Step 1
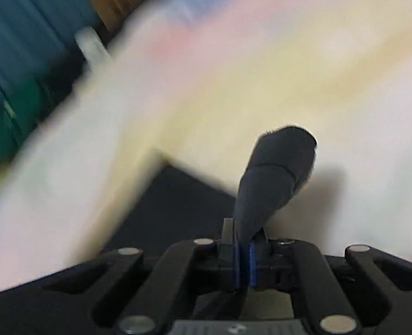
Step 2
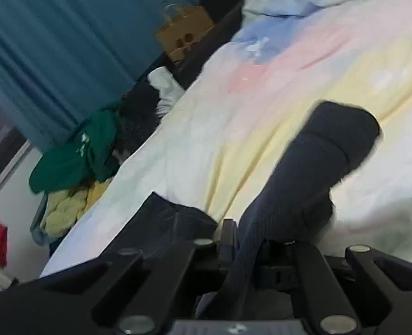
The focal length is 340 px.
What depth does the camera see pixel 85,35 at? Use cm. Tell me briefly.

Somewhere near 165.8 cm.

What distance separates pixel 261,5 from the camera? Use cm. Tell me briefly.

Estimated at 80.5 cm.

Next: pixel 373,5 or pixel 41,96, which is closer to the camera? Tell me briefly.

Going with pixel 373,5.

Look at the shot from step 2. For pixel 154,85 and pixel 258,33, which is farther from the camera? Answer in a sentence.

I'd go with pixel 154,85.

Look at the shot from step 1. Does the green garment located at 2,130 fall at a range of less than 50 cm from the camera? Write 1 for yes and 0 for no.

0

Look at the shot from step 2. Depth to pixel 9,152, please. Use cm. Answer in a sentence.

It's 171.4 cm away.

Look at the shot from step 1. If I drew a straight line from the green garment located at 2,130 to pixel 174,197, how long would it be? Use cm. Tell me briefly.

137.2 cm

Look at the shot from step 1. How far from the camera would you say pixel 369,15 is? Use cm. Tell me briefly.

Roughly 26.3 cm.

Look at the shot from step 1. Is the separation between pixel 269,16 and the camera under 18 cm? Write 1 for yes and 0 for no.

0

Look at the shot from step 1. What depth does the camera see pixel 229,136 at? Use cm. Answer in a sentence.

The depth is 29.0 cm.

